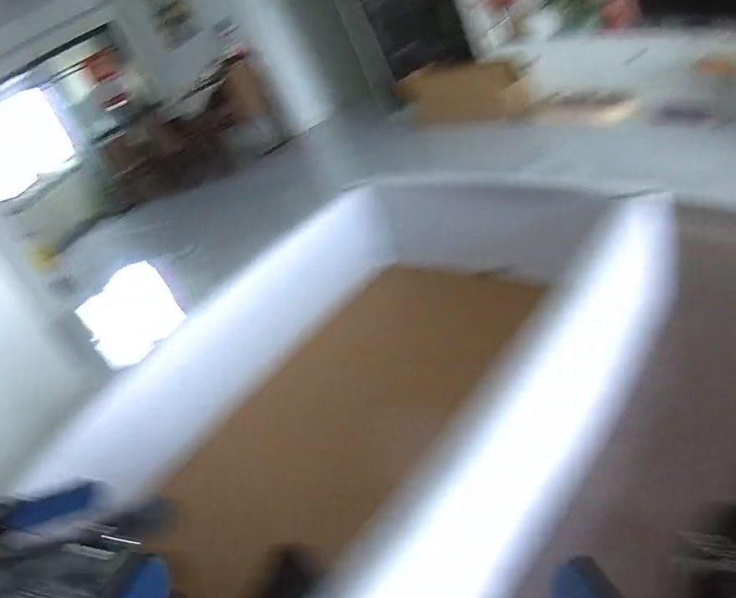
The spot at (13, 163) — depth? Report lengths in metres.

3.81 metres

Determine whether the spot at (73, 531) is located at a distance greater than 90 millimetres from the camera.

yes

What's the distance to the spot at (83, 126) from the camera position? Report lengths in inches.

165 inches

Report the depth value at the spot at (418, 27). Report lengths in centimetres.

302 centimetres

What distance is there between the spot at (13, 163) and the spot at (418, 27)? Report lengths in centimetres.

359 centimetres

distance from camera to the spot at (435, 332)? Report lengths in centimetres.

44 centimetres

